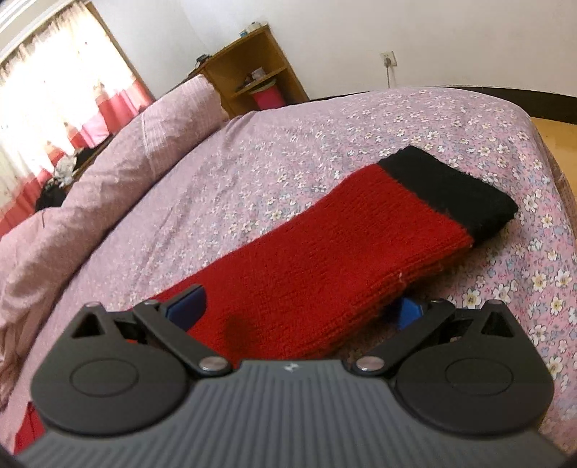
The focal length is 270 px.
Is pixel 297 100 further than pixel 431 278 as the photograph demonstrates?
Yes

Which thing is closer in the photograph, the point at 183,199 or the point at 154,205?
the point at 183,199

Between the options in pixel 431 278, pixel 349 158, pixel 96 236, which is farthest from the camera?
pixel 96 236

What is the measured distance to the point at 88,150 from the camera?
1905 mm

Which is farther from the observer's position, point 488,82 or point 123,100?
point 123,100

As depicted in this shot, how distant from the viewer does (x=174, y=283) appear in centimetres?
23.9

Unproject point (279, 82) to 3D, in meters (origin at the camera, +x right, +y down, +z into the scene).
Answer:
(-0.102, -1.062, 1.839)

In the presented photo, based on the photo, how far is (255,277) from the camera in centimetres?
16.9

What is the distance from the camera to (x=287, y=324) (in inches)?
5.29

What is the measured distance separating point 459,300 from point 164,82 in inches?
114.39

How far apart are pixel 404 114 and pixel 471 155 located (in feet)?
0.36

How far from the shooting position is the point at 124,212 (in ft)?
1.96

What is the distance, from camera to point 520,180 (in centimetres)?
12.8

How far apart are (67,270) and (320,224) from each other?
27.95 inches

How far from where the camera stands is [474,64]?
0.82 meters

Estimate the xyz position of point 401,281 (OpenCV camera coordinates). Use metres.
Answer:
(0.050, 0.027, 0.115)

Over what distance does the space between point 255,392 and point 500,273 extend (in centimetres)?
13.0

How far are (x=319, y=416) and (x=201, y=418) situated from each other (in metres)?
0.02

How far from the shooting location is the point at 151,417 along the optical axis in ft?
0.12

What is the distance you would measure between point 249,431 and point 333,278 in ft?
0.36

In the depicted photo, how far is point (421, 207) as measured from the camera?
0.476ft

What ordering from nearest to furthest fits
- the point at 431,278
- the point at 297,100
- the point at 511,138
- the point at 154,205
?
1. the point at 431,278
2. the point at 511,138
3. the point at 154,205
4. the point at 297,100

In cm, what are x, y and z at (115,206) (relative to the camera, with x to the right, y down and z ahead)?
(-44.8, -4.2, 57.1)
